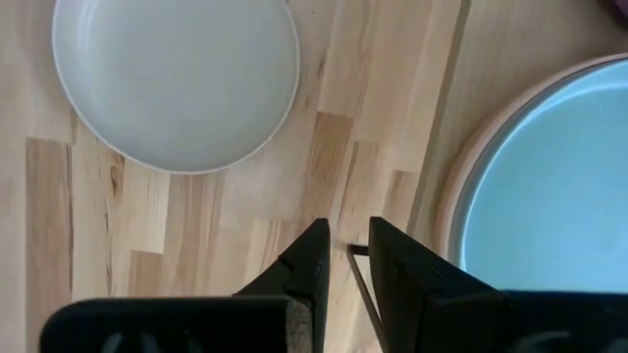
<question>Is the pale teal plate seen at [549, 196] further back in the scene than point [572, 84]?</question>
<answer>Yep.</answer>
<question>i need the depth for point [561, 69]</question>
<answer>Its depth is about 18 cm.</answer>
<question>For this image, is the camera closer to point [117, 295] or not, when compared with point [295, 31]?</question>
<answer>Nope.</answer>
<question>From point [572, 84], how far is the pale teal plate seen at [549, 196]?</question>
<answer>The distance is about 7 cm.</answer>
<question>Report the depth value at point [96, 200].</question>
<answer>Maybe 32 cm.</answer>
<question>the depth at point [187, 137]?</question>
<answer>Estimated at 30 cm.</answer>
